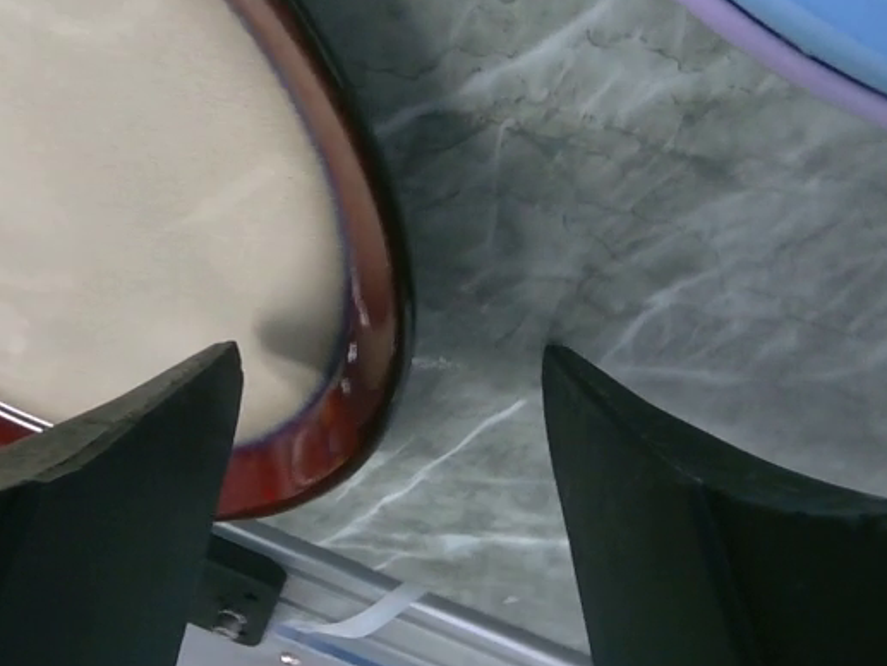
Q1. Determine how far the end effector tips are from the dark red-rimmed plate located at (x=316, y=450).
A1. about 1.3 in

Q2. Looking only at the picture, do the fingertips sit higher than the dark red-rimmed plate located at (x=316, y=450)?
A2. yes

